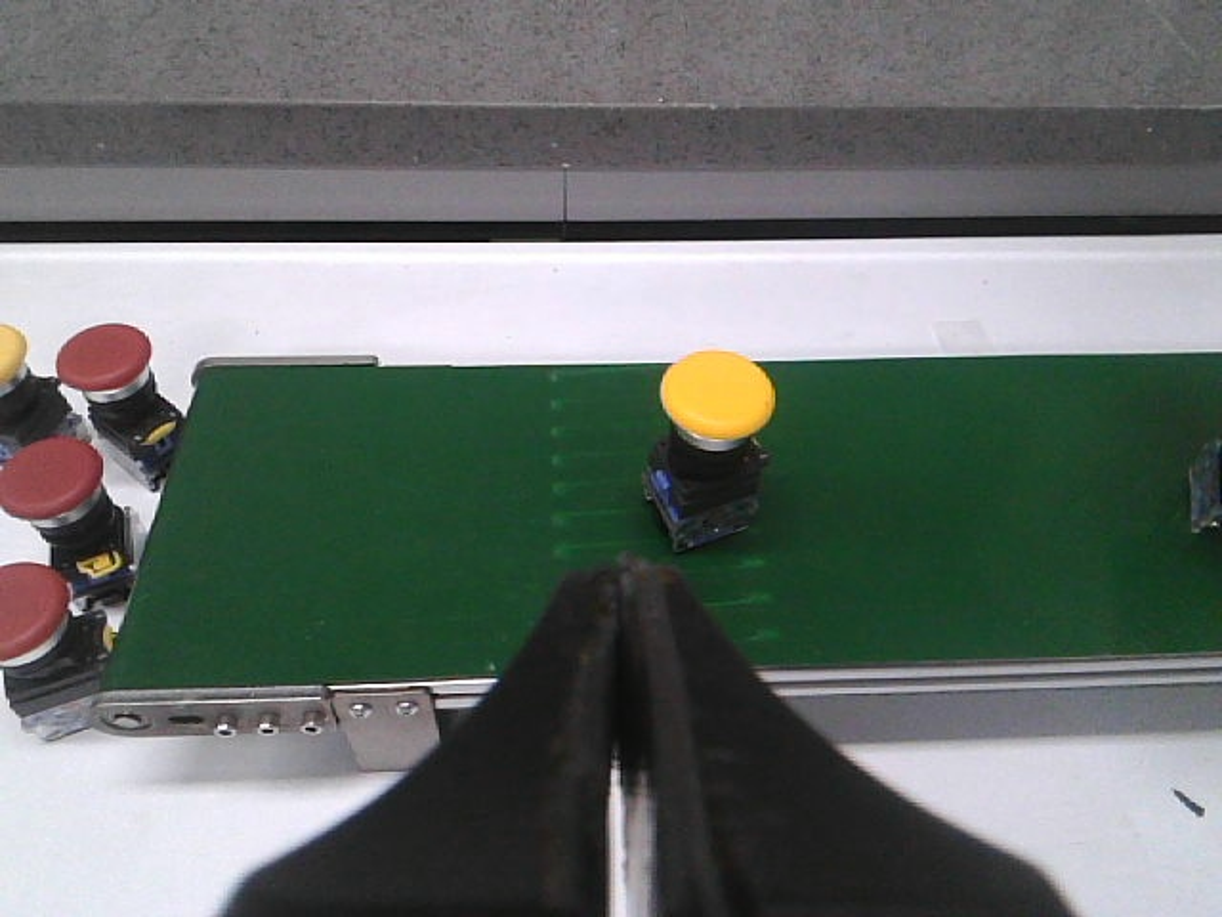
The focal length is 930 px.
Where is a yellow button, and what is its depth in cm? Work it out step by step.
Location: (718, 396)
Edges: (661, 394), (774, 394)
Apparent size = 774 - 661 = 113 px
Actual size ≈ 3.8 cm
Distance from the camera = focal length · actual size / apparent size = 930 · 3.8 / 113 = 31.3 cm
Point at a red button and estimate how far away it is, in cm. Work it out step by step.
Location: (104, 358)
Edges: (58, 357), (149, 357)
Apparent size = 149 - 58 = 91 px
Actual size ≈ 3.7 cm
Distance from the camera = focal length · actual size / apparent size = 930 · 3.7 / 91 = 37.8 cm
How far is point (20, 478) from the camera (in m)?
0.36
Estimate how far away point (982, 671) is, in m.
0.33
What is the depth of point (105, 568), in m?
0.38
